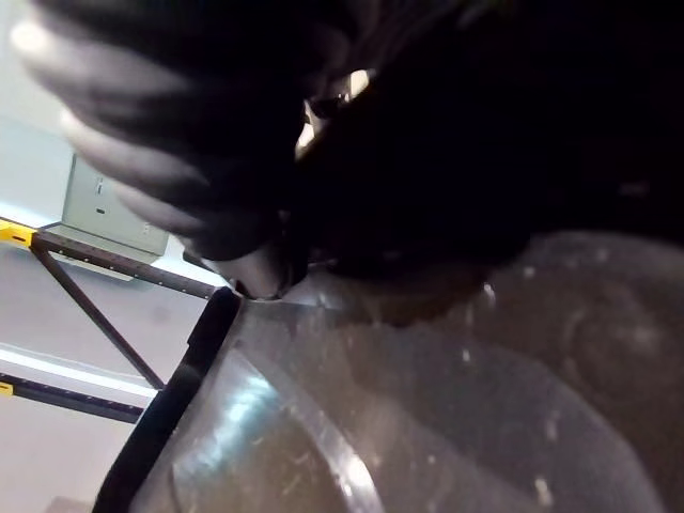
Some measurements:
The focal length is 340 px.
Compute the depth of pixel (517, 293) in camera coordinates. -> About 0.091 m.
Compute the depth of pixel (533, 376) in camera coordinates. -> About 0.081 m.
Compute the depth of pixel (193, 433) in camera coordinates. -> About 0.139 m.
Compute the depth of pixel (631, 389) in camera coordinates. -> About 0.070 m.
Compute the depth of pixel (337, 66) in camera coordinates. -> About 0.067 m.
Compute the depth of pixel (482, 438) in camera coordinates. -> About 0.081 m.
